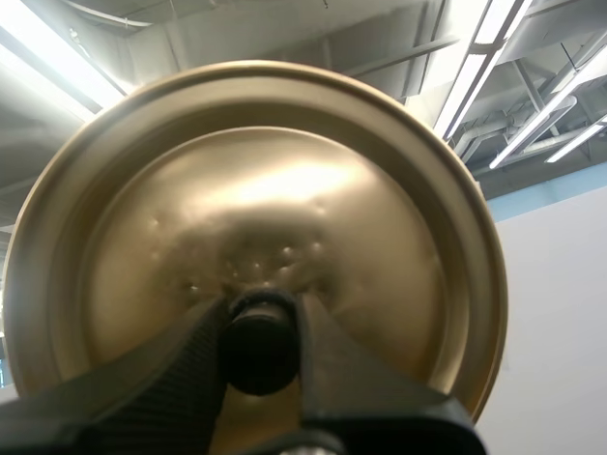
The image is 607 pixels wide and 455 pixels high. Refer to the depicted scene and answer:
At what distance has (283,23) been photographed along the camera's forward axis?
2166mm

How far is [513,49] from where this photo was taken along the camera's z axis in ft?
8.225

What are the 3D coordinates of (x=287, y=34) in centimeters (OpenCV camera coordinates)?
(-9.5, -115.3, 222.4)

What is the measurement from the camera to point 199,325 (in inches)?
3.92

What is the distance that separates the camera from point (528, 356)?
43.5cm

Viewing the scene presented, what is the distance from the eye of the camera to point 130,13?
79.85 inches

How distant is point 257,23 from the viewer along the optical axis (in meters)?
2.137

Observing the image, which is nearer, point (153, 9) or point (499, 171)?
point (153, 9)

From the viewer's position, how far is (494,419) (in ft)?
1.392

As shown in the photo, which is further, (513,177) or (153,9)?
(513,177)

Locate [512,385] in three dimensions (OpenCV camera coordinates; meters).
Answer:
(0.242, 0.184, 0.429)

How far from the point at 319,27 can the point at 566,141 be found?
333.7 cm

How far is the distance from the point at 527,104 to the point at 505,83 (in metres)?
0.521

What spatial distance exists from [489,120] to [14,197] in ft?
14.941

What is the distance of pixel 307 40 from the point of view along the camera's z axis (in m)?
2.277

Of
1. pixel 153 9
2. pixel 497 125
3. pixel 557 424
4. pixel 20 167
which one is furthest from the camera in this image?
pixel 497 125

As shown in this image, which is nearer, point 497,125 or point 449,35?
point 449,35

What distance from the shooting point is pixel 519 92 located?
347.7cm

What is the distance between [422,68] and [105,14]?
2.024 m

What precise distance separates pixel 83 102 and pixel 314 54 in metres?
1.460

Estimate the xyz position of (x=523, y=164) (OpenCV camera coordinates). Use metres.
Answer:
(2.681, -0.768, 4.513)

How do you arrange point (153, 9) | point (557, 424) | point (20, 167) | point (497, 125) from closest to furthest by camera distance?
point (557, 424)
point (153, 9)
point (20, 167)
point (497, 125)

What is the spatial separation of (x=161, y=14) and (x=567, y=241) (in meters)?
2.282
